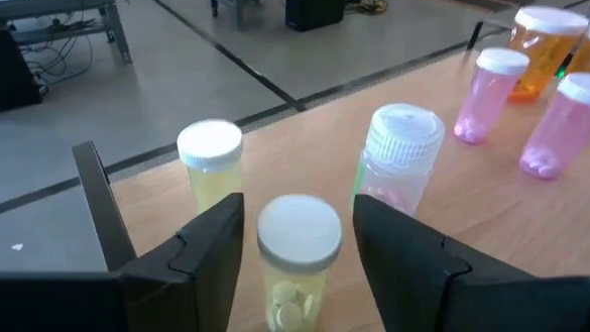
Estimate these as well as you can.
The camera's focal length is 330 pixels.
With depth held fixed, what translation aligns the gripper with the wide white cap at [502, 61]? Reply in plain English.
The planar move that aligns the end effector with the wide white cap at [502, 61] is 13 centimeters to the right and 4 centimeters up.
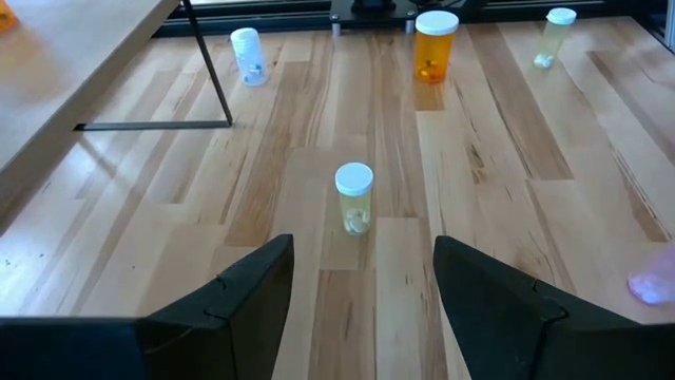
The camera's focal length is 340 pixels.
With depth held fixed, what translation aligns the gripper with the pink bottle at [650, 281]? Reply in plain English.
The planar move that aligns the end effector with the pink bottle at [650, 281] is 19 centimeters to the right and 8 centimeters down.
